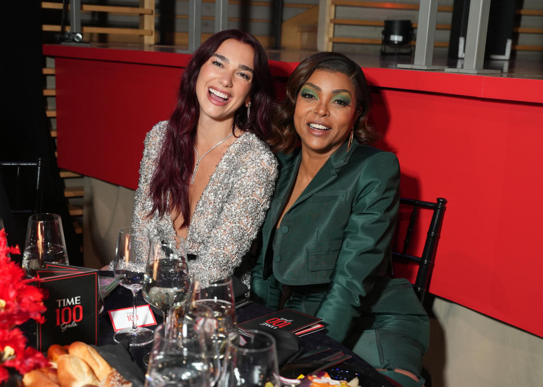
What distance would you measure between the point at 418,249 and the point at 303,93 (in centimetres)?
85

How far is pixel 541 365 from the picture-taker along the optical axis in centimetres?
206

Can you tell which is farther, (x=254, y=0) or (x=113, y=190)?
(x=254, y=0)

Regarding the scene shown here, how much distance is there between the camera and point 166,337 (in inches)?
34.8

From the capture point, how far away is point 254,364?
80 centimetres

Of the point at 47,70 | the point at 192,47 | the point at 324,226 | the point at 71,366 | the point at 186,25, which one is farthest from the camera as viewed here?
the point at 186,25

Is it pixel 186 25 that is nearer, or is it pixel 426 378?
pixel 426 378

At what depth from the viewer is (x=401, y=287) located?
6.63 ft

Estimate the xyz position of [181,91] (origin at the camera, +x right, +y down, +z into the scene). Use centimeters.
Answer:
(-39, -44, 235)

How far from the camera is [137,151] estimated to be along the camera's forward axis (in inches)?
151

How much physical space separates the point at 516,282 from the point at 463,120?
2.08 ft

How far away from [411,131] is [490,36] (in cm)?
501

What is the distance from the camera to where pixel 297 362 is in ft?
3.92

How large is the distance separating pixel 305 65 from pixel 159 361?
145 centimetres

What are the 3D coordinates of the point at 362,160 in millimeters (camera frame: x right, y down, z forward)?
(324, -119, 1963)

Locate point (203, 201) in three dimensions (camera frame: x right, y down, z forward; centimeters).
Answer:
(-27, 3, 216)

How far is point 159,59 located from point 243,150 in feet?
5.17

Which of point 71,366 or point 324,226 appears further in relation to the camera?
point 324,226

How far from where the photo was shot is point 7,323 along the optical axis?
78 centimetres

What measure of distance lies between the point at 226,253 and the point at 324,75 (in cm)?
73

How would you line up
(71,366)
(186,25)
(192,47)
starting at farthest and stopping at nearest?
(186,25), (192,47), (71,366)

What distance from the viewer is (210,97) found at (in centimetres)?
219

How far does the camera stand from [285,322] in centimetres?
138
